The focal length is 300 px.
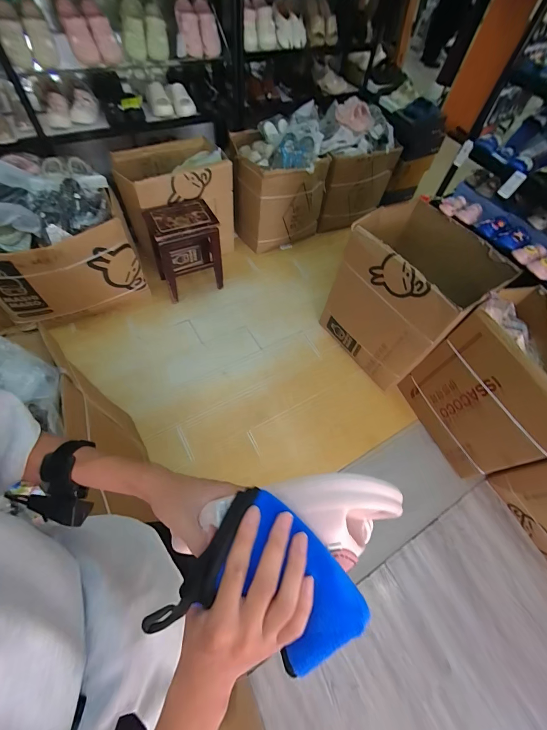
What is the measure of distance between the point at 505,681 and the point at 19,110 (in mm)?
3589

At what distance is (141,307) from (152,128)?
1.119m

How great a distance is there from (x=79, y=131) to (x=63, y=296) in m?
0.971

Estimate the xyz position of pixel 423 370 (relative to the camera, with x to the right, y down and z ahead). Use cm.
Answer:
(80.9, 3.1, 162.1)

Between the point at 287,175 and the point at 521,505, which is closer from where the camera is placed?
the point at 521,505

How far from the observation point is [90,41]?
1450mm

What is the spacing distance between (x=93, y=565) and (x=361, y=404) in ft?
5.383

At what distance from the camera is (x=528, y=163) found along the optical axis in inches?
50.65

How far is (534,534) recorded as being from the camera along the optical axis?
1.443 m

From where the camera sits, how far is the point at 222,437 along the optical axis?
64.80 inches

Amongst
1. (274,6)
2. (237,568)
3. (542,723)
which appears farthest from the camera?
(274,6)

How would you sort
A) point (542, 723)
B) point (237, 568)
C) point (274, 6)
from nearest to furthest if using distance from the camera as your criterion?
1. point (237, 568)
2. point (542, 723)
3. point (274, 6)

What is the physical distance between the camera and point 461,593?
1315 mm

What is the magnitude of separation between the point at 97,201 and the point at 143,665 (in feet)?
5.919

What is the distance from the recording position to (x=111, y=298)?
1888 mm

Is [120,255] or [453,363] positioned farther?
[120,255]

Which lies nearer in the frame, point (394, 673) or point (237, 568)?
point (237, 568)

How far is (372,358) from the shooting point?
1775 millimetres

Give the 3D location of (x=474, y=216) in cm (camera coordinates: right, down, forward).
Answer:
(98.7, -72.8, 147.6)

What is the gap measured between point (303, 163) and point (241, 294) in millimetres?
919

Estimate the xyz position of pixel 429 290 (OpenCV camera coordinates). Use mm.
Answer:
(652, -309, 1260)

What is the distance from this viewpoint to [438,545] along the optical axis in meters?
1.434

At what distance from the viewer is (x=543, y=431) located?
112.9 cm
